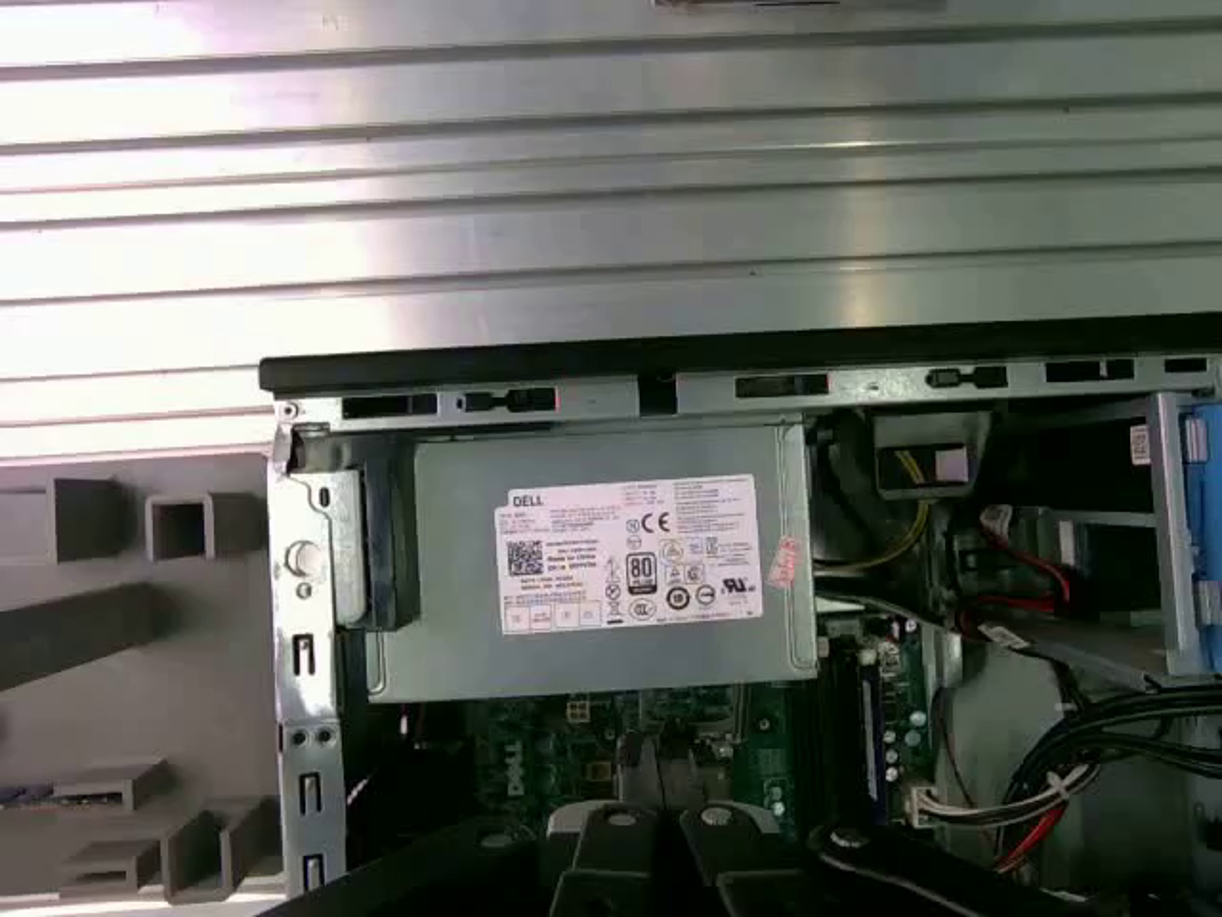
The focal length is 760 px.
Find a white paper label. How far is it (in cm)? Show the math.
Location: (631, 553)
Endpoints: (497, 563), (758, 545)
Size in pixels = sqrt((758 - 497)^2 + (563 - 545)^2) = 262 px
True size: about 7.7 cm
Depth = focal length * true size / size in pixels = 760 * 7.7 / 262 = 22.3 cm
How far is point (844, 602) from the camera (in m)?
0.371
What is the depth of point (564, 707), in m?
0.360
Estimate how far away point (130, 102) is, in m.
0.385
